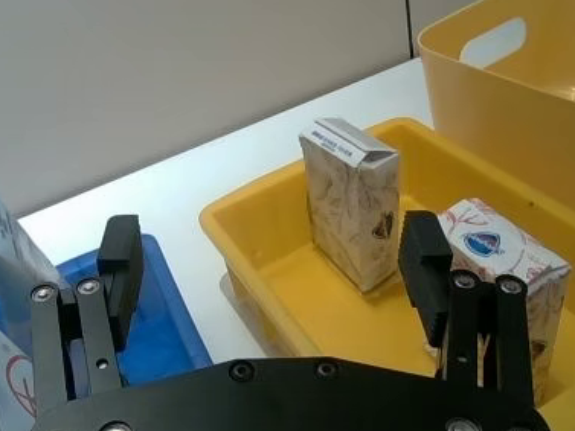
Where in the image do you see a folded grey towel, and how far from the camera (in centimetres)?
I can't see the folded grey towel here.
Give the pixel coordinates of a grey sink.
No grey sink in view, so I can't say.
